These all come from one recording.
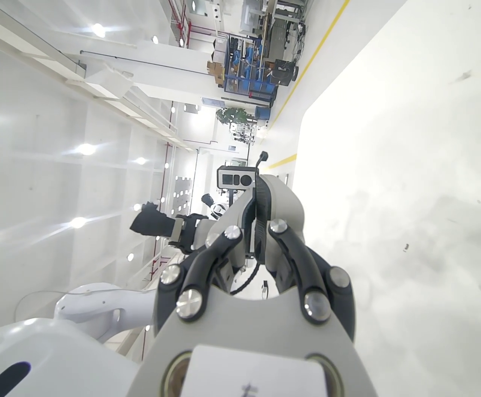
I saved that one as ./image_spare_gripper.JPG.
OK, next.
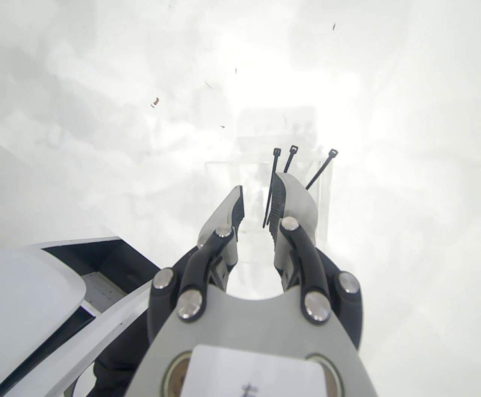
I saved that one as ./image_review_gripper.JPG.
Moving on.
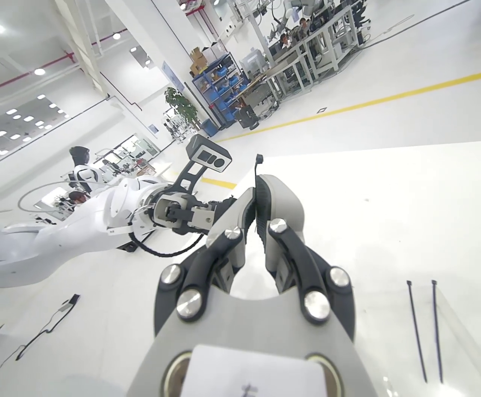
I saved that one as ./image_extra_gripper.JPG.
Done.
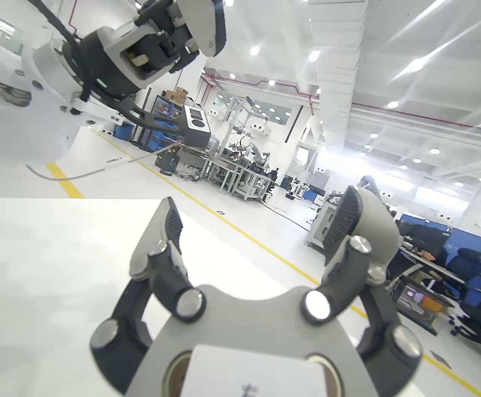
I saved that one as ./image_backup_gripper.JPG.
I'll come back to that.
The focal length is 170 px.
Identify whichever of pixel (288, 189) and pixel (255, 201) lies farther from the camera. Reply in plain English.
I think pixel (288, 189).
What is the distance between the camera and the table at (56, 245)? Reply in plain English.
Roughly 0.3 m from the viewpoint.
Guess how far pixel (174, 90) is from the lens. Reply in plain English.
4.5 m, roughly.
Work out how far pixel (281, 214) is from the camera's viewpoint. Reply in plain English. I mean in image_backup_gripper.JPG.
Around 4.6 m.
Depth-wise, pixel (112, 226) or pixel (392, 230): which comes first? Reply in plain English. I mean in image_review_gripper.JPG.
It's pixel (392, 230).
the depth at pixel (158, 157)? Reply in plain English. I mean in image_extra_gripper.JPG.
6.0 m, roughly.
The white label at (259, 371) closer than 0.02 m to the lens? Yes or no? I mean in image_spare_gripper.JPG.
No.
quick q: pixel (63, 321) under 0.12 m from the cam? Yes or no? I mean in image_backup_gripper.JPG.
No.
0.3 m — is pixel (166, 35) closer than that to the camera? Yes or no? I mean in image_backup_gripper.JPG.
Yes.
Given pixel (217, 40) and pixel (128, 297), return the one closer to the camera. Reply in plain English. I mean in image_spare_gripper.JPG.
pixel (128, 297)
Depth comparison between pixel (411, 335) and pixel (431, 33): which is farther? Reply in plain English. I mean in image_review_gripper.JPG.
Pixel (411, 335) is the farther one.
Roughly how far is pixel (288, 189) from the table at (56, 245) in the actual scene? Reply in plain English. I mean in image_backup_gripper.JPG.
~6.2 m
